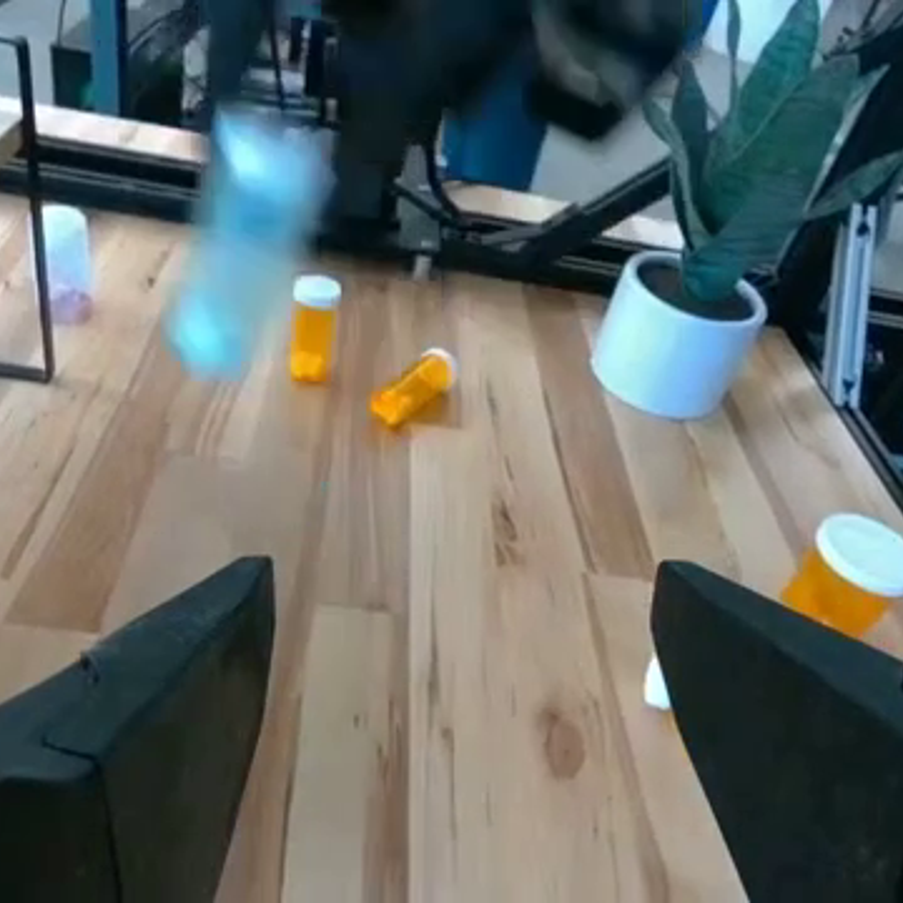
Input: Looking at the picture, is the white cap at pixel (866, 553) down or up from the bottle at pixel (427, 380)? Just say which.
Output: down
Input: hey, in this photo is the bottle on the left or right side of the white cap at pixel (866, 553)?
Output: left
